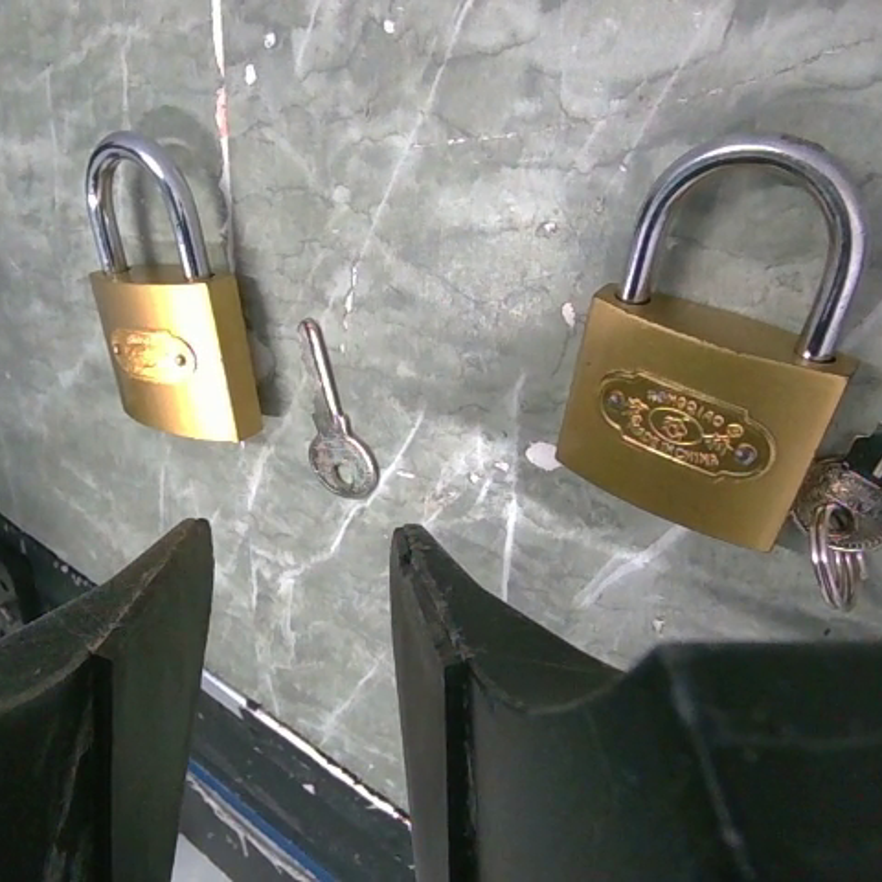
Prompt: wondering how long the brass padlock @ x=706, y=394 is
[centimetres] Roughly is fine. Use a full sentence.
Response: Along its longest axis, the brass padlock @ x=706, y=394 measures 6 cm.

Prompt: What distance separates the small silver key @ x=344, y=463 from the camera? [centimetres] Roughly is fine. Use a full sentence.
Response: Judging by eye, the small silver key @ x=344, y=463 is 19 cm from the camera.

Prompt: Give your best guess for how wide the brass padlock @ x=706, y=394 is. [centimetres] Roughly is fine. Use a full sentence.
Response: To fit around the brass padlock @ x=706, y=394, the fingers should spread 3 cm.

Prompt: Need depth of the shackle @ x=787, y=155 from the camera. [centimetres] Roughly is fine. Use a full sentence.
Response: The image puts the shackle @ x=787, y=155 at a depth of 10 cm.

